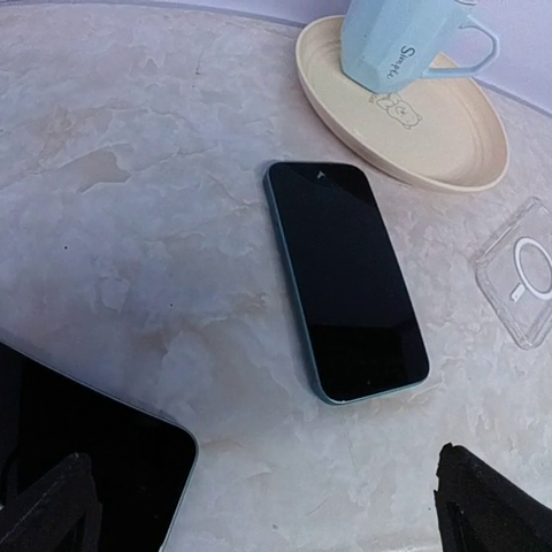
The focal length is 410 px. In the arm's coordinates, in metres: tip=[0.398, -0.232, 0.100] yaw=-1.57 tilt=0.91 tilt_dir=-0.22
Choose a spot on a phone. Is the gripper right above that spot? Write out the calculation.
Phone: at (360, 334)
Going straight down, the gripper lands at: (213, 465)
Offset right in the image ≈ 0.075 m
Offset up in the image ≈ 0.065 m
Image right, in the arm's axes = (cos(yaw), sin(yaw)) = (cos(-1.57), sin(-1.57)) = (0.001, -1.000)
Image up, in the arm's axes = (-sin(yaw), cos(yaw)) = (1.000, 0.001)
Move = offset right × image right + offset up × image up = 0.075 × (0.001, -1.000) + 0.065 × (1.000, 0.001) = (0.065, -0.075) m
Target = tip + move = (0.398, -0.232) + (0.065, -0.075) = (0.463, -0.307) m
Distance to move = √(0.065² + (-0.075)²) = 0.099 m
Lined up (within 0.02 m)? 0.099 ≥ 0.02, so no
